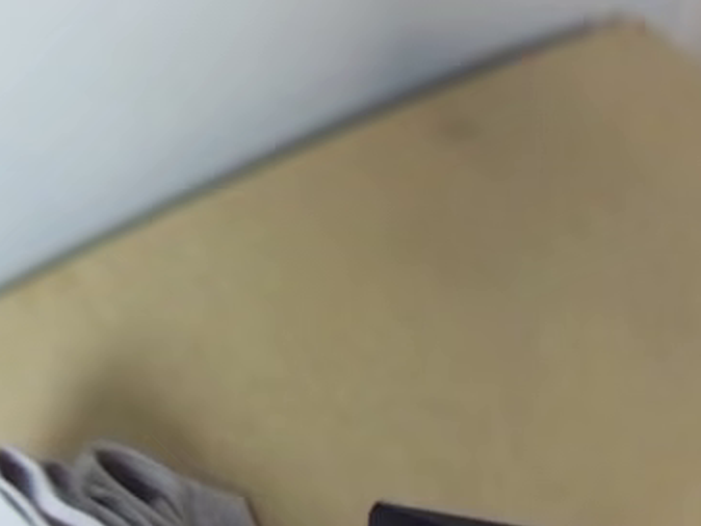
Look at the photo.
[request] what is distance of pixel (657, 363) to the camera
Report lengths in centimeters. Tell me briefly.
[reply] About 37.9 cm.
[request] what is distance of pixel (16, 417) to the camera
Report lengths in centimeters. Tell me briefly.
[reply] About 32.9 cm.
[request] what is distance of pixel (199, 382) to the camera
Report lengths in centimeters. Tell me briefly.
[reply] About 35.1 cm.
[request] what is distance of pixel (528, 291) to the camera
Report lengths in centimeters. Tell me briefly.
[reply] About 40.2 cm.
